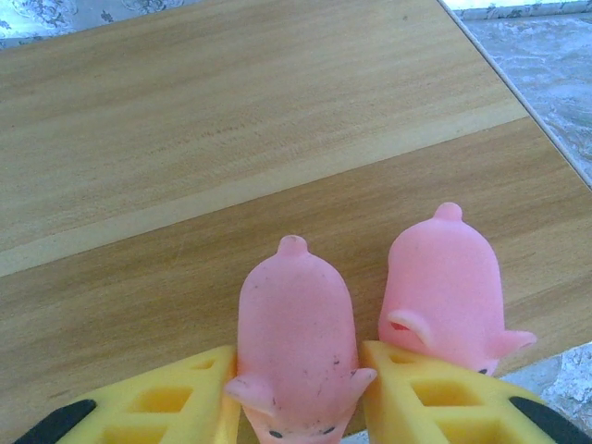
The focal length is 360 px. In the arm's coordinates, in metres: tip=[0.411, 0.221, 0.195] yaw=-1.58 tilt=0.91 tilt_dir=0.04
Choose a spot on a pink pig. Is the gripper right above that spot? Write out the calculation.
Pink pig: pixel (294, 324)
Going straight down, the gripper lands at: (301, 359)
Offset right in the picture ~ 0.000 m
Offset up in the picture ~ 0.006 m
Picture right, in the arm's axes = (cos(yaw), sin(yaw)) = (cos(-1.58), sin(-1.58)) = (-0.009, -1.000)
Picture up, in the arm's axes = (-sin(yaw), cos(yaw)) = (1.000, -0.009)
Move = offset right * picture right + offset up * picture up = 0.000 * (-0.009, -1.000) + 0.006 * (1.000, -0.009) = (0.006, 0.000) m
Target = tip + move = (0.411, 0.221) + (0.006, 0.000) = (0.417, 0.221) m
Distance to move = sqrt(0.006**2 + 0.000**2) = 0.006 m
Lined up (within 0.02 m)? 0.006 < 0.02, so yes
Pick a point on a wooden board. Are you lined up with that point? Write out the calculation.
Wooden board: pixel (231, 139)
Going straight down, the gripper lands at: (301, 359)
Offset right in the picture ~ -0.026 m
Offset up in the picture ~ 0.083 m
Picture right, in the arm's axes = (cos(yaw), sin(yaw)) = (cos(-1.58), sin(-1.58)) = (-0.009, -1.000)
Picture up, in the arm's axes = (-sin(yaw), cos(yaw)) = (1.000, -0.009)
Move = offset right * picture right + offset up * picture up = -0.026 * (-0.009, -1.000) + 0.083 * (1.000, -0.009) = (0.083, 0.025) m
Target = tip + move = (0.411, 0.221) + (0.083, 0.025) = (0.494, 0.246) m
Distance to move = sqrt(0.083**2 + 0.025**2) = 0.087 m
Lined up (within 0.02 m)? 0.087 >= 0.02, so no
